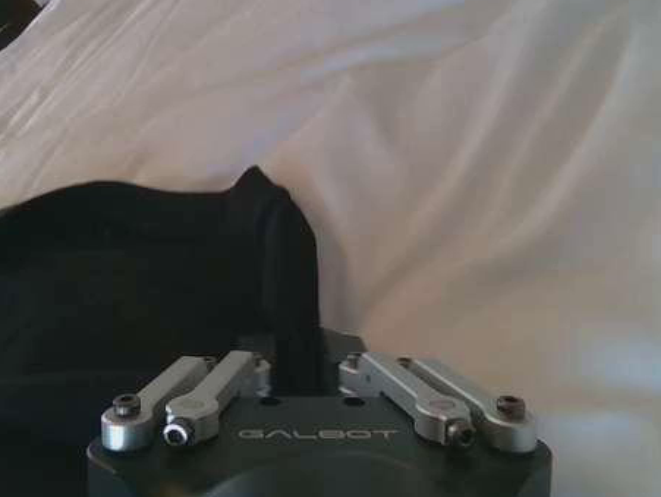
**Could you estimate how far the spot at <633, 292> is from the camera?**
6.6 in.

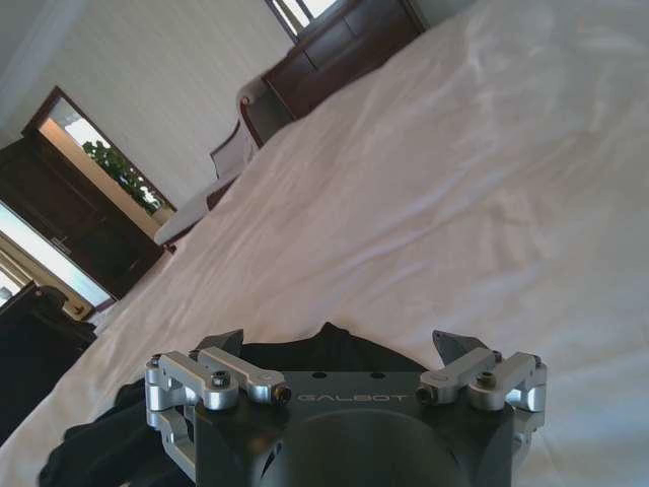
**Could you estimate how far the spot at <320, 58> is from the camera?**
110.2 in.

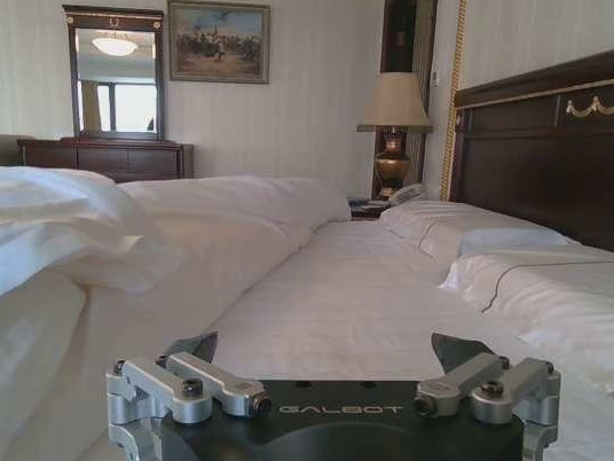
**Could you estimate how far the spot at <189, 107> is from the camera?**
142.6 in.

